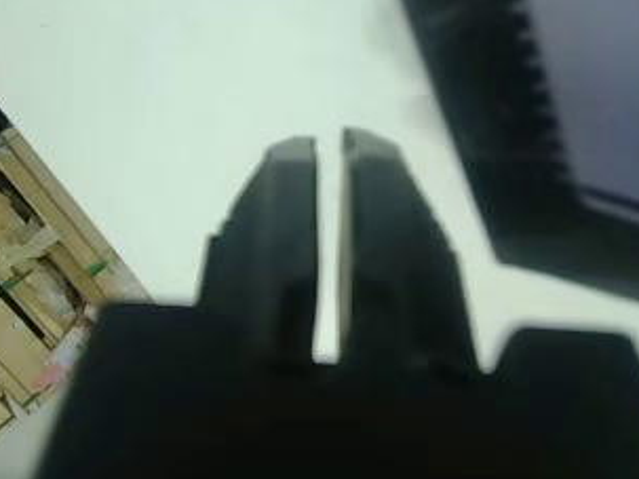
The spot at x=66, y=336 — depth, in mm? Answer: About 2695 millimeters.
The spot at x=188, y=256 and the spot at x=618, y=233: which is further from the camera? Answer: The spot at x=188, y=256.
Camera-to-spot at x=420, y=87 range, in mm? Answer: About 110 millimeters.
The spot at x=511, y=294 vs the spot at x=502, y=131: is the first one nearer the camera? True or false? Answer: False.
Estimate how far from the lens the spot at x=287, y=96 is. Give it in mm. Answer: About 146 millimeters.
